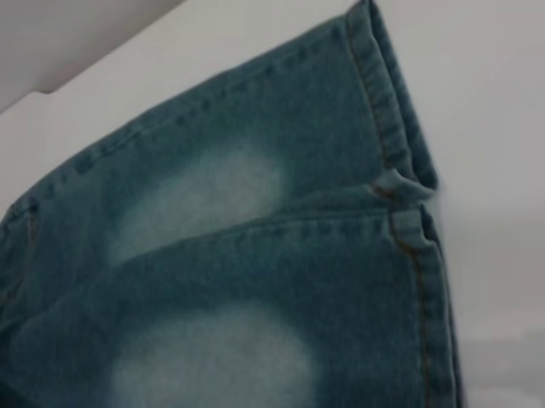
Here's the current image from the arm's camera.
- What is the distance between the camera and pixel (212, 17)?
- 0.429 m.
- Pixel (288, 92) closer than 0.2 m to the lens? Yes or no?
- No.
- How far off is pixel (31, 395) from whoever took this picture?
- 0.416 m.
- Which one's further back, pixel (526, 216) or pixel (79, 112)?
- Pixel (79, 112).
